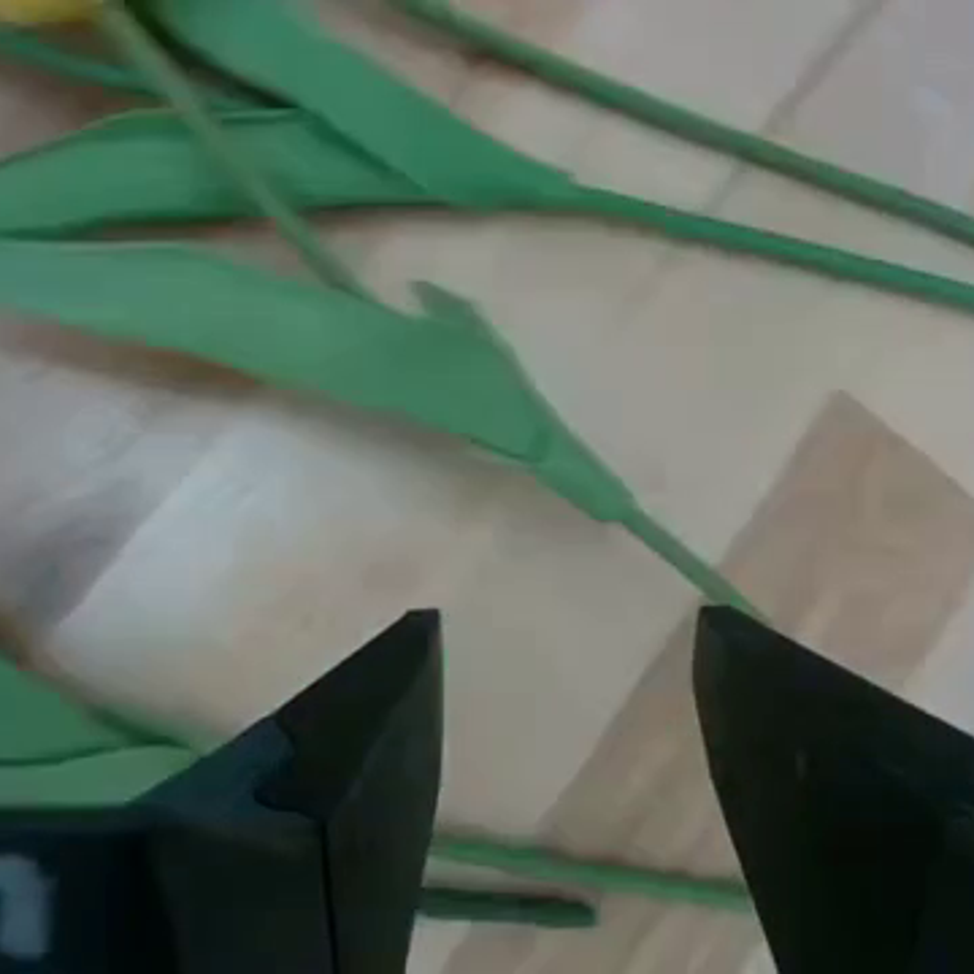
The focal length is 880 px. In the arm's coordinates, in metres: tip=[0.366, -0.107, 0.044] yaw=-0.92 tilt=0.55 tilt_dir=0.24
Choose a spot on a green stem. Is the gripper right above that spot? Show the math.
Green stem: at (604, 90)
Where the gripper would land: (486, 643)
Error right in the picture ≈ 0.023 m
Error up in the picture ≈ 0.109 m
Picture right, in the arm's axes = (cos(yaw), sin(yaw)) = (cos(-0.92), sin(-0.92)) = (0.606, -0.796)
Picture up, in the arm's axes = (-sin(yaw), cos(yaw)) = (0.796, 0.606)
Move = error right * picture right + error up * picture up = 0.023 * (0.606, -0.796) + 0.109 * (0.796, 0.606) = (0.101, 0.048) m
Target = tip + move = (0.366, -0.107) + (0.101, 0.048) = (0.467, -0.059) m
Length of the move = sqrt(0.101^2 + 0.048^2) = 0.112 m
Lined up (within 0.02 m)? 0.112 >= 0.02, so no
